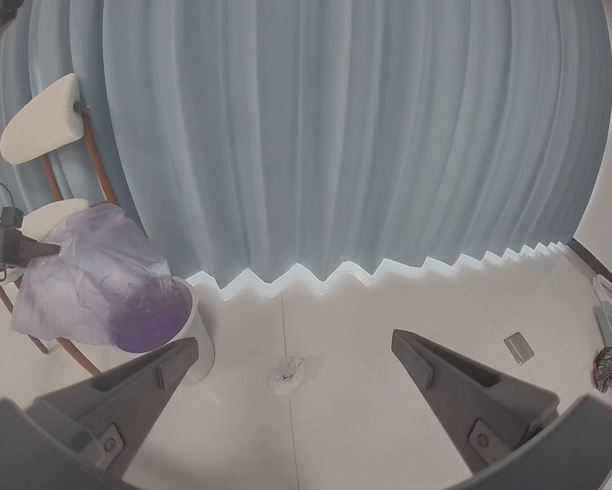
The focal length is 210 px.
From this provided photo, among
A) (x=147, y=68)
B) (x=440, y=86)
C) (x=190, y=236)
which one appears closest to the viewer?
(x=147, y=68)

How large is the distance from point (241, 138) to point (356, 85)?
0.32 metres

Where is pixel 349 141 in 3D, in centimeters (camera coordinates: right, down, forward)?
(11.7, -27.6, 52.1)

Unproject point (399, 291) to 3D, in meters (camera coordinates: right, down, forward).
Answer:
(0.356, 0.178, 0.760)

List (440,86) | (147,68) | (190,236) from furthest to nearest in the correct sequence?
(190,236)
(440,86)
(147,68)

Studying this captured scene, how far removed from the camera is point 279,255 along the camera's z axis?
713 mm

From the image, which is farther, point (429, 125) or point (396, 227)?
point (396, 227)

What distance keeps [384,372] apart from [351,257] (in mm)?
427

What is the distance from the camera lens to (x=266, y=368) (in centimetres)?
53.1

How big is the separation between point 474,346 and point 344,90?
2.776 ft

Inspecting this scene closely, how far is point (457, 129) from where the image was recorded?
0.51m

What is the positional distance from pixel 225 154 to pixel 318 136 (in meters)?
0.27

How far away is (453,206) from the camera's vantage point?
0.69m

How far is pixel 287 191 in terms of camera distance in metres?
0.62

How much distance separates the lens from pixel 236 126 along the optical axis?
0.48m

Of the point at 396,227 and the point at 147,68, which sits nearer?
the point at 147,68

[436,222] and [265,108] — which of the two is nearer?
[265,108]

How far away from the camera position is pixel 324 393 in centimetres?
47.7

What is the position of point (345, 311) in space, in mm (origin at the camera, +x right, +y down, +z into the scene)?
(134, 224, 697)

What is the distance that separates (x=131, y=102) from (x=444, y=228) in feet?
3.65

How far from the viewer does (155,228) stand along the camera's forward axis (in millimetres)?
590

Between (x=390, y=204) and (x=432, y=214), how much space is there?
0.20 metres

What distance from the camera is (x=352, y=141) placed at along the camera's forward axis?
1.724 ft
